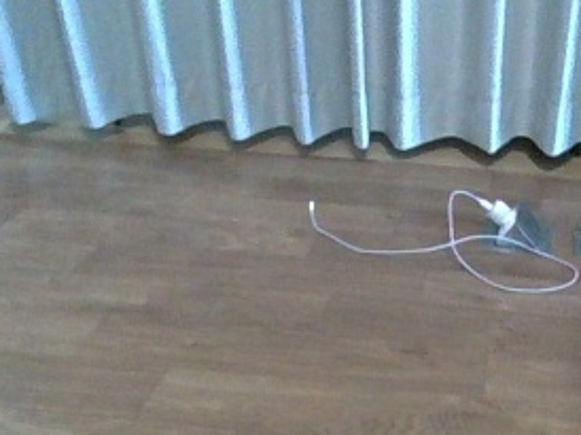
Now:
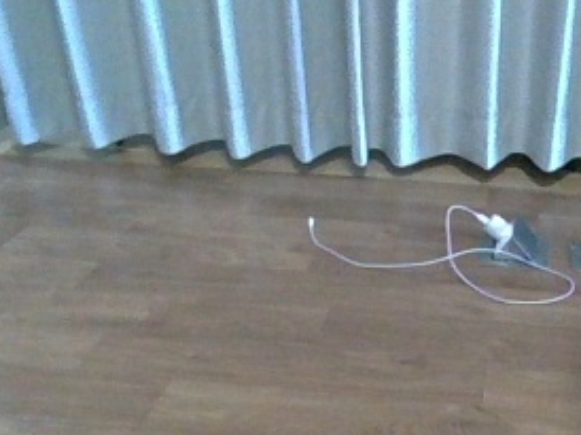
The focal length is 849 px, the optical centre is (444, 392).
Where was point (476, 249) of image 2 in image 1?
[478, 235]
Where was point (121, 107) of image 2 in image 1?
[119, 86]
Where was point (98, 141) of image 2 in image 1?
[95, 120]
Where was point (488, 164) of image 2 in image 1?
[491, 147]
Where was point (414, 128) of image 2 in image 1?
[417, 110]
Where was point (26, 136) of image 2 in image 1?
[22, 115]
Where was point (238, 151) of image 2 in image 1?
[238, 132]
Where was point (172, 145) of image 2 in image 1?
[171, 125]
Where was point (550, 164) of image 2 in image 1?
[554, 148]
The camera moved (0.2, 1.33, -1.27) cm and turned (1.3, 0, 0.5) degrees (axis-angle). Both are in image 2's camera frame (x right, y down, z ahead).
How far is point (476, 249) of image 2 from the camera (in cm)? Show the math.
In image 1: (478, 235)
Lens distortion: small
With the camera's turn undone = (478, 235) rotated by (-1.3, 0, -0.5) degrees = (477, 255)
Disparity in y = 255 − 249 = 6 px, too small to triangulate
Estimated depth ≈ 143.7 cm
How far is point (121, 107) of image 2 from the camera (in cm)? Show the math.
In image 1: (119, 86)
Lens distortion: small
With the camera's turn undone = (119, 86) rotated by (-1.3, 0, -0.5) degrees = (119, 110)
Disparity in y = 110 − 107 = 3 px, too small to triangulate
Estimated depth ≈ 167.0 cm
